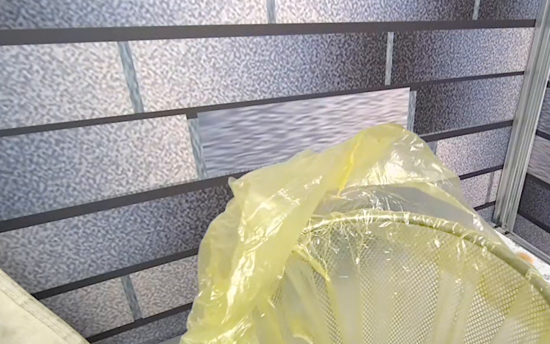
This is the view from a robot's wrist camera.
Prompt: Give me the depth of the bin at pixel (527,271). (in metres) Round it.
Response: It's 0.25 m away.

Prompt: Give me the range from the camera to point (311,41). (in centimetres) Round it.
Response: Estimated at 57 cm.

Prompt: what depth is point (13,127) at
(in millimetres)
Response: 478 mm or so.

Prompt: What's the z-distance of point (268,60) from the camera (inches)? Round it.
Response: I'd say 22 in.

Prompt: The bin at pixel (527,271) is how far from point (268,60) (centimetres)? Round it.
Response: About 41 cm apart.

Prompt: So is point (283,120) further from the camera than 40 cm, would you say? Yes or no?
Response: Yes.

